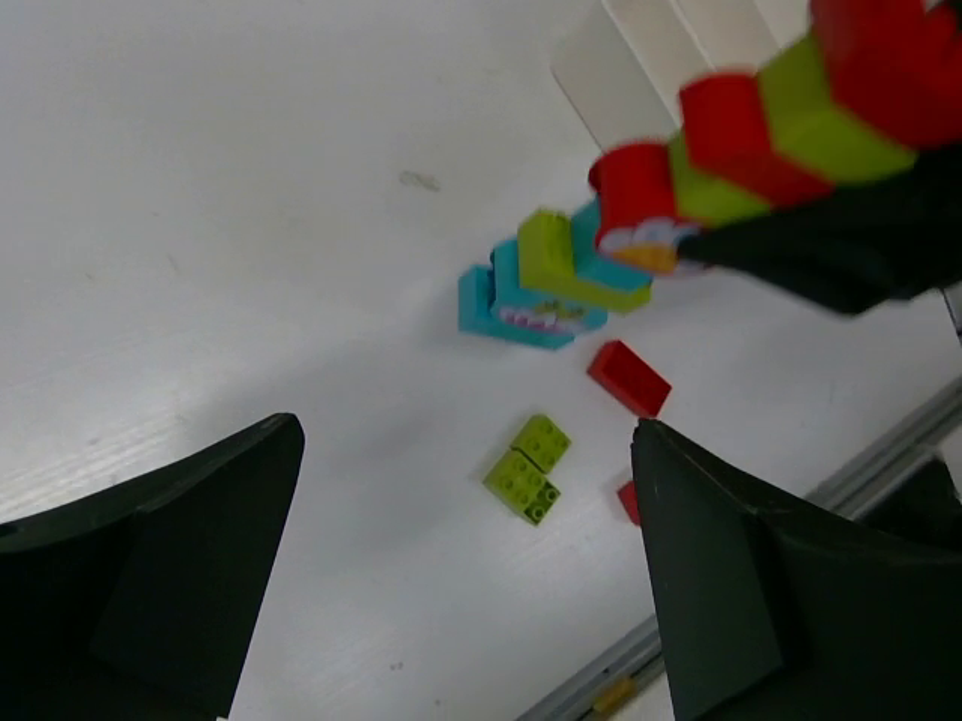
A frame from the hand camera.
Tell the distance of the fingers tips to the lime brick at (713,202). In centimeters, please. Digits only.
Answer:
12.5
Is the lime green lego at (822,135) beyond where the jaws end up after a 3.6 cm advance along their pointing direction? Return a boolean.
Answer:
true
Which way, and how far, should the hand shift sideways to be centered on the lime green lego at (822,135), in centimeters? Digits only. Count right as positive.
Answer:
10.7
